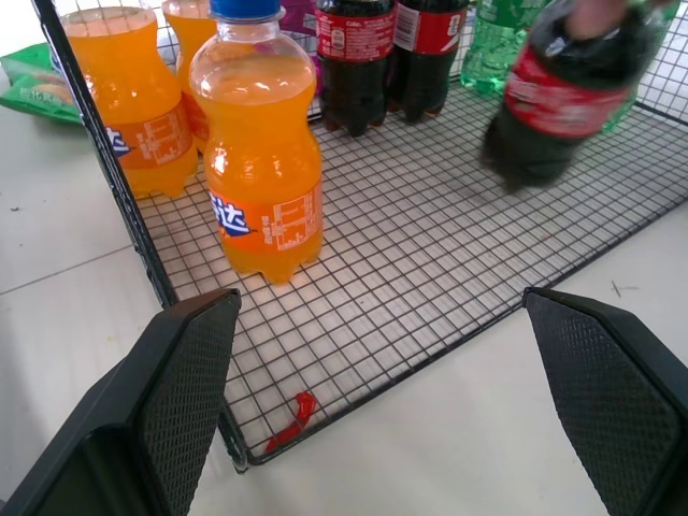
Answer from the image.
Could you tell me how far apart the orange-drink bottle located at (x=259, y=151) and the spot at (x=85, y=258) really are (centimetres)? approximately 15.7cm
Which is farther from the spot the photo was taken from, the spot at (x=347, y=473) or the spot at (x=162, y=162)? the spot at (x=162, y=162)
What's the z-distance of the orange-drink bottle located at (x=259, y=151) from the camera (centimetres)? approximately 19.6cm
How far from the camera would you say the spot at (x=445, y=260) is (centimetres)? approximately 27.8cm
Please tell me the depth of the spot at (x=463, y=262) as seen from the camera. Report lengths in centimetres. approximately 27.6cm
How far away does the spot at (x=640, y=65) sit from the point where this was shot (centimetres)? approximately 22.7cm
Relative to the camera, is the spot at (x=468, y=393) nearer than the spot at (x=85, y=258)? yes
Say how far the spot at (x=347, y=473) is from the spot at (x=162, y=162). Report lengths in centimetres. approximately 22.7cm
